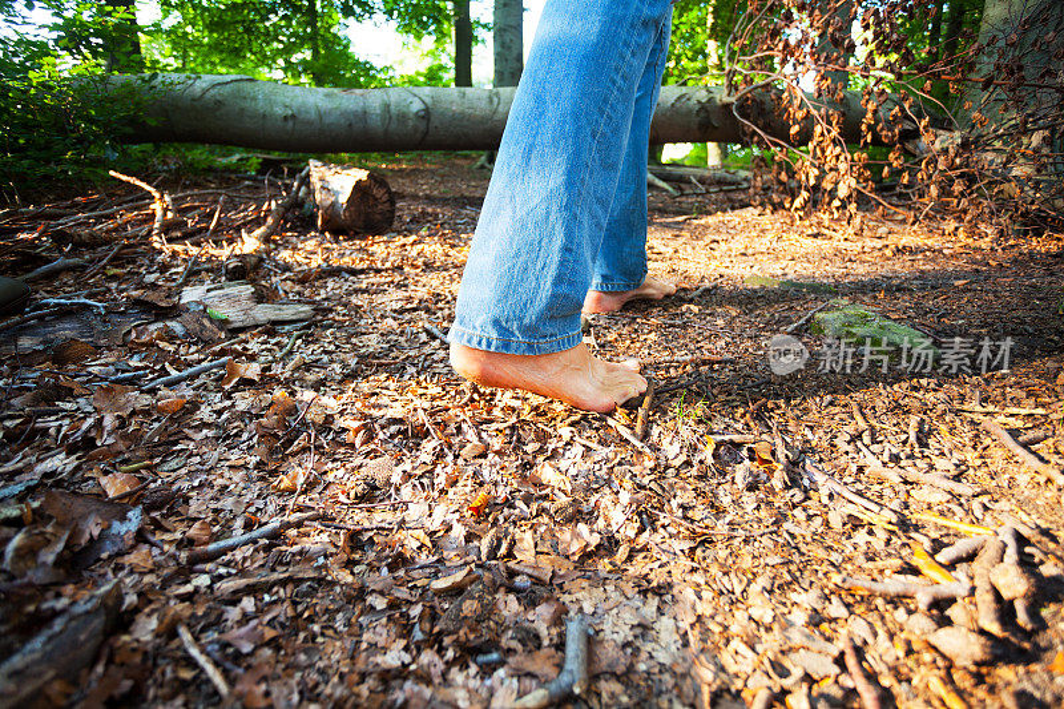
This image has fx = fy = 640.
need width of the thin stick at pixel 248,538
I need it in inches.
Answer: Around 0.4 inches
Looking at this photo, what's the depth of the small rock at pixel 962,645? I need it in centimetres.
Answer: Around 57.0 centimetres
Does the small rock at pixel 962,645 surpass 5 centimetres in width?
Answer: No
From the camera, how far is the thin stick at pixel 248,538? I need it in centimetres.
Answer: Around 67.9 centimetres
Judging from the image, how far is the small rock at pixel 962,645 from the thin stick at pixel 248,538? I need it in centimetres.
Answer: Around 69.5 centimetres
